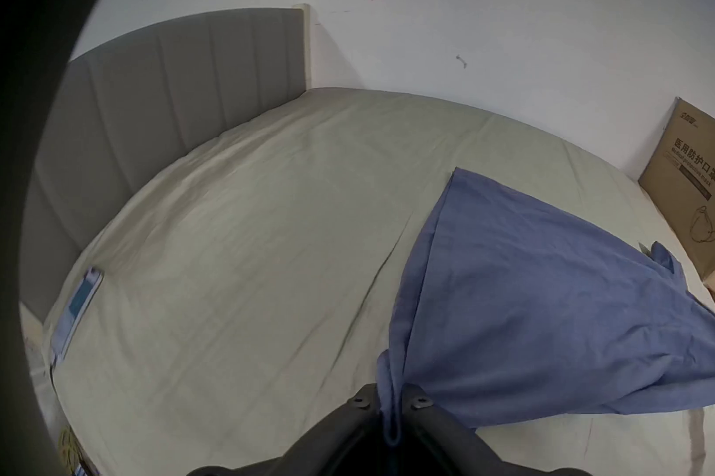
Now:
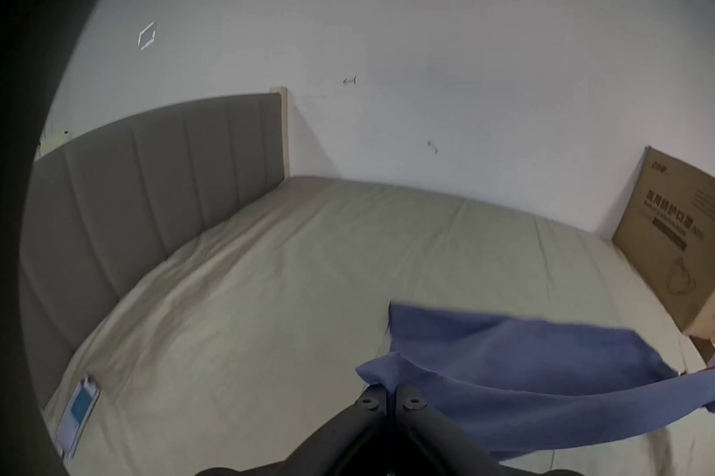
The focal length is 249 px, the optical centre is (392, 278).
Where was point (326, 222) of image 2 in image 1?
[354, 115]
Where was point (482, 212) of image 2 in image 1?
[511, 125]
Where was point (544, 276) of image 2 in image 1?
[575, 182]
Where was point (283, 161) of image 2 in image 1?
[304, 74]
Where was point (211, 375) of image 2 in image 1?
[229, 231]
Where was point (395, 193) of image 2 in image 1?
[422, 101]
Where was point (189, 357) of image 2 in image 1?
[205, 221]
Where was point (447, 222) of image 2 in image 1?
[477, 126]
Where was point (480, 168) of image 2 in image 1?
[509, 86]
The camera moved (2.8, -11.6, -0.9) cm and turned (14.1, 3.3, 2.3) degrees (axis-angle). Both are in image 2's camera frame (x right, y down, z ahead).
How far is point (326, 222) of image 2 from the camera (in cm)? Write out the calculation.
Same point in image 1: (354, 115)
Lens distortion: too large to triangulate
Depth ≈ 61.2 cm
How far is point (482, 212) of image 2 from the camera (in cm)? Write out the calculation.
Same point in image 1: (511, 125)
Lens distortion: too large to triangulate
Depth ≈ 79.3 cm
